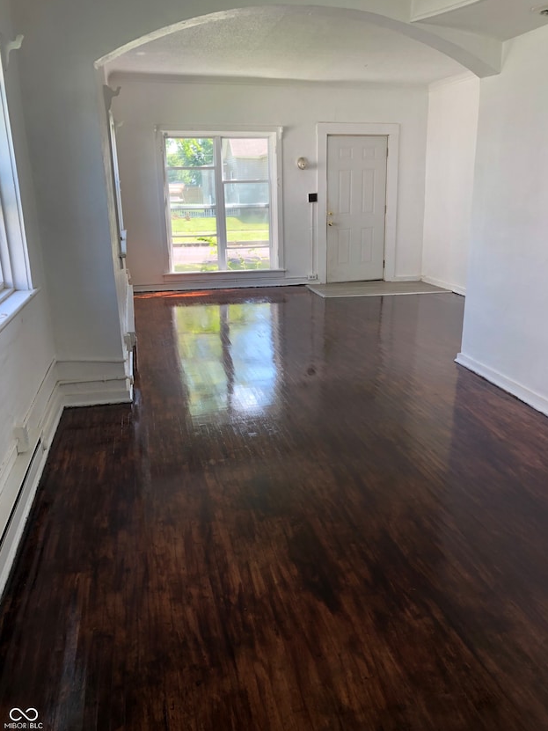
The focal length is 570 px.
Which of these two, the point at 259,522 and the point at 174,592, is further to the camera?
the point at 259,522

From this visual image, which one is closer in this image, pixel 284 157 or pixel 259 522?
pixel 259 522

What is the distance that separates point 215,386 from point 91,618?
2325mm

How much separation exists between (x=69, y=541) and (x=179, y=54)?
17.1ft

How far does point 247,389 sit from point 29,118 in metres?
2.14

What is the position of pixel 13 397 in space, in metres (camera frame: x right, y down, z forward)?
(-1.16, 0.14, 2.53)

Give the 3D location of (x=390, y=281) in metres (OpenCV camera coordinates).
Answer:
(1.75, -1.26, 8.44)

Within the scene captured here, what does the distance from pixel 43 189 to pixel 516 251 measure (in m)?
3.00

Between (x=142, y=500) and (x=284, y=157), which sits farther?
(x=284, y=157)

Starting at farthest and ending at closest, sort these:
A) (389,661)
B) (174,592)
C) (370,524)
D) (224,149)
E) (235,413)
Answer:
(224,149)
(235,413)
(370,524)
(174,592)
(389,661)

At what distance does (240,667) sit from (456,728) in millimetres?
606

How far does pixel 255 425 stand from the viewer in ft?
11.1

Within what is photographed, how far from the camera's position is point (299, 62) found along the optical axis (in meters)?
6.16

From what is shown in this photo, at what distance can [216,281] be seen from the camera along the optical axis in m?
7.98

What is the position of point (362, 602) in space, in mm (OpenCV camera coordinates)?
(302, 805, 1928)

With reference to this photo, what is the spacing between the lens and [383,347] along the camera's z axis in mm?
5077

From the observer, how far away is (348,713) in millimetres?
1514

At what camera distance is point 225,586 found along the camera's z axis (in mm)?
2013

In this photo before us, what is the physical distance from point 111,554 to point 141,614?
0.38m

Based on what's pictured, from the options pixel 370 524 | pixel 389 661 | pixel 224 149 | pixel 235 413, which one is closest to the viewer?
pixel 389 661

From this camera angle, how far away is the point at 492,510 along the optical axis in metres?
2.47

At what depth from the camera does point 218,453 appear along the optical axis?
9.98 feet

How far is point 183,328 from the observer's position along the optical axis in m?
5.82
